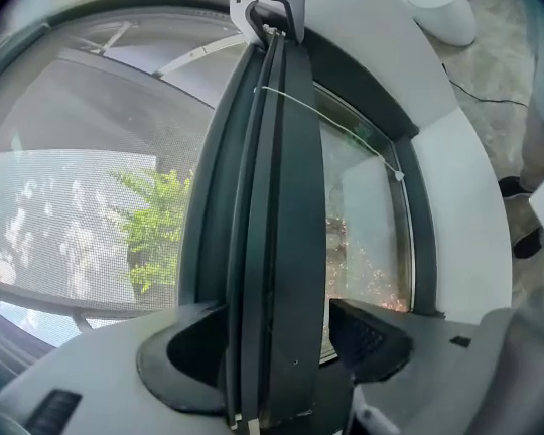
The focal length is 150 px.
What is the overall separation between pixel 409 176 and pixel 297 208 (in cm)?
65.7

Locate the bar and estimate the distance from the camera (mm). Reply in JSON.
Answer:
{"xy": [273, 222], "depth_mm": 133}

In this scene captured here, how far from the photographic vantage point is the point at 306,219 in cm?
15.2

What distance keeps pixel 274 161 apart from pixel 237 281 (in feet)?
0.37

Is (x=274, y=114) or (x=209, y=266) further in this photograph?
(x=274, y=114)

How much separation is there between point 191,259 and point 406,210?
69.5 centimetres

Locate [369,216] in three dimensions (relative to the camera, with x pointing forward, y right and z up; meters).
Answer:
(0.384, 0.273, 0.004)

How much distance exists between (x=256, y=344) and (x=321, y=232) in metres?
0.13

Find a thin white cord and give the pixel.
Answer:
(330,123)

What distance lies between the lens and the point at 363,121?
1.591ft

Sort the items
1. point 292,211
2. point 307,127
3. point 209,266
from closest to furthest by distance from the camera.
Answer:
point 209,266 → point 292,211 → point 307,127

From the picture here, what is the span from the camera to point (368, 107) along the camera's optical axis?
442mm

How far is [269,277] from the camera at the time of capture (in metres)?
0.12

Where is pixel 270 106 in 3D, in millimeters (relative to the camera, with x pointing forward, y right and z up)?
(154, -3, 126)

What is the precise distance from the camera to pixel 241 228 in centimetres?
12.8

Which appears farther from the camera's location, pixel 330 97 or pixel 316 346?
pixel 330 97

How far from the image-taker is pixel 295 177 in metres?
0.16

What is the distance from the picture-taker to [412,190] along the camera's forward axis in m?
0.47

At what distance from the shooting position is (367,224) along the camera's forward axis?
373 millimetres
